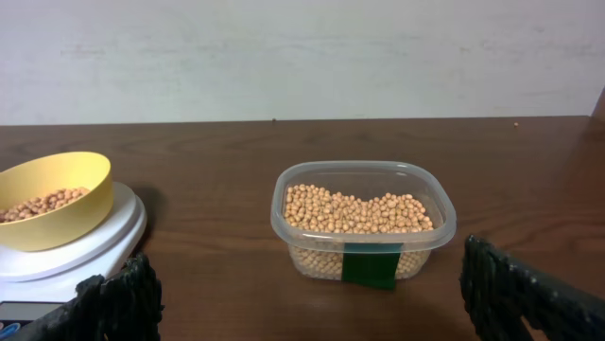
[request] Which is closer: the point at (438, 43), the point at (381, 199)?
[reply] The point at (381, 199).
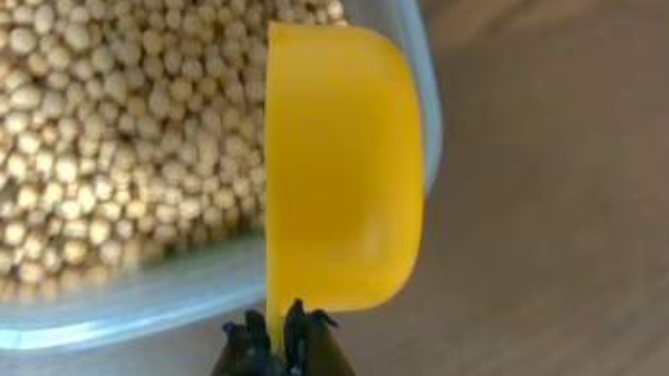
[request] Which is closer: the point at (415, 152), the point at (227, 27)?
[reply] The point at (415, 152).
